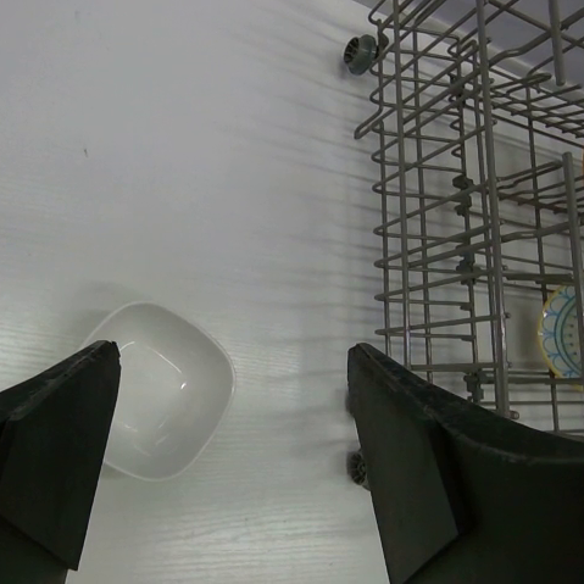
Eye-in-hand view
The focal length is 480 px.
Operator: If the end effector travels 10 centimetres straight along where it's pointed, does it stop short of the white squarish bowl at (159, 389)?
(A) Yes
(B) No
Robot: B
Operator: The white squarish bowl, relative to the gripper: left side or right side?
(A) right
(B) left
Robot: B
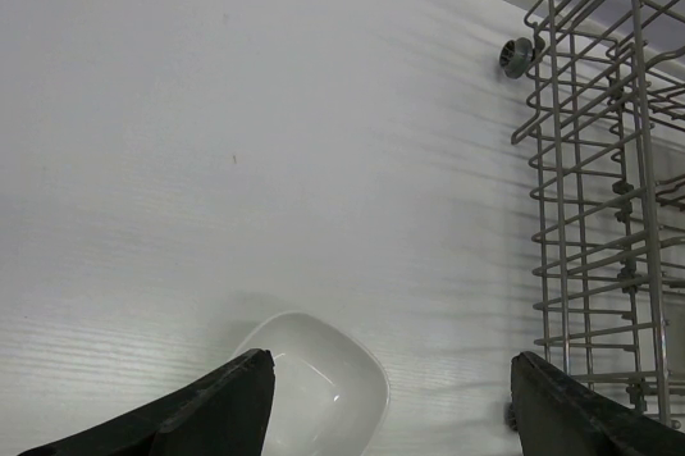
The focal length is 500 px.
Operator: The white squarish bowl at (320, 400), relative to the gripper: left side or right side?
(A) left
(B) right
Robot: A
